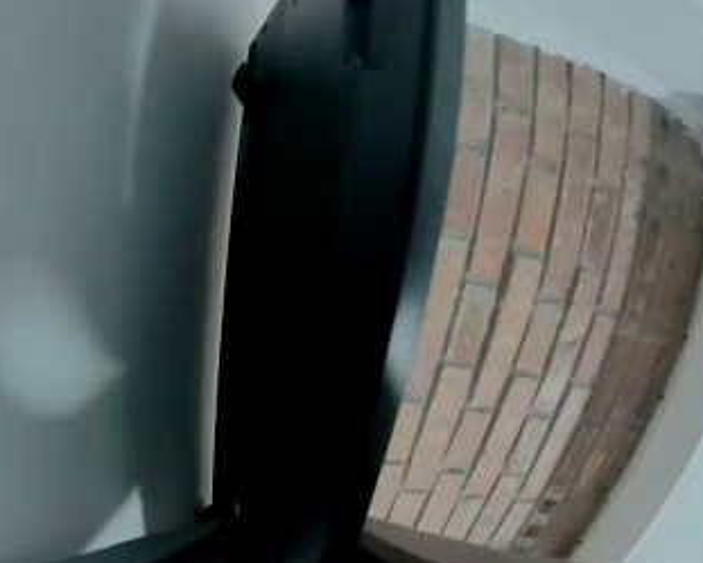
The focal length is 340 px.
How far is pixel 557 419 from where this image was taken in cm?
56.0

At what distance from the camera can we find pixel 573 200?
521 mm

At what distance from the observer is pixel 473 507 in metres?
0.573

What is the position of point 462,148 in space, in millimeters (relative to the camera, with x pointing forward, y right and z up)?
(503, 162, 194)

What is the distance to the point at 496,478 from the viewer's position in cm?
56.7

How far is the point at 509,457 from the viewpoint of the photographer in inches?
22.19

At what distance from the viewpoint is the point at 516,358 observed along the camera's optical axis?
54.1 cm

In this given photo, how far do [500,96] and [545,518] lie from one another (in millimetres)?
779

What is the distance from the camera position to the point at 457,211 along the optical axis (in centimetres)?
51.2

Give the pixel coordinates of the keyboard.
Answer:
(335, 188)

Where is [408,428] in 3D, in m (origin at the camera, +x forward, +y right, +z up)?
(0.543, 0.102, -0.241)

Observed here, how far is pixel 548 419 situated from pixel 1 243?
0.711 m

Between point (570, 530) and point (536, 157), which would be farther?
point (570, 530)

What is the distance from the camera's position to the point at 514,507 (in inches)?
22.82

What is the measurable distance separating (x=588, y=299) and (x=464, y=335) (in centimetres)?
22.7

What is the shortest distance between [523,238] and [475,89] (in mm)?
228

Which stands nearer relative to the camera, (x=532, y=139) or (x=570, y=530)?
(x=532, y=139)
